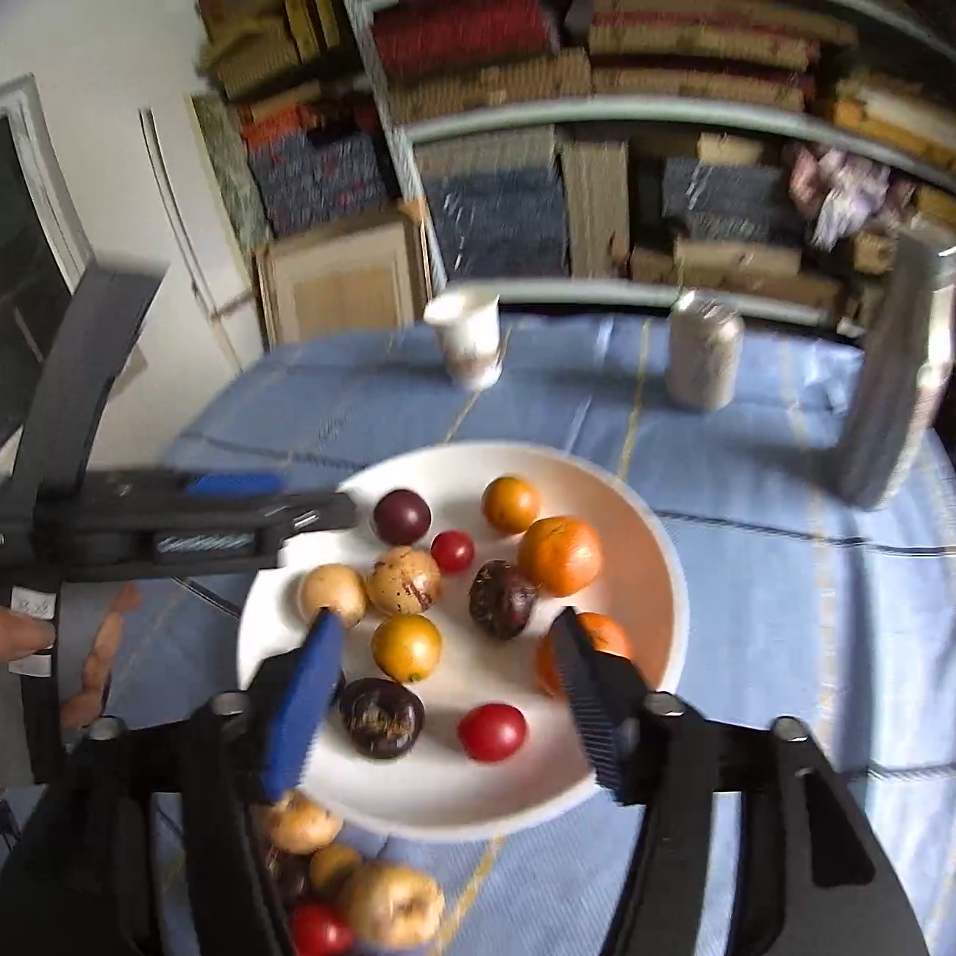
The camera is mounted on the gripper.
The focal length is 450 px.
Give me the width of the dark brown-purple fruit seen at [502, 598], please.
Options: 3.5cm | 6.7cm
3.5cm
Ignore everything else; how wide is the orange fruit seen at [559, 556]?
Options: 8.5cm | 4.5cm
4.5cm
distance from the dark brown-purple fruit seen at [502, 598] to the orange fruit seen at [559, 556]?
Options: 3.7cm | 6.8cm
3.7cm
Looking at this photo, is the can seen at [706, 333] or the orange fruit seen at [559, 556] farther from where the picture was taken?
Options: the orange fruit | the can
the can
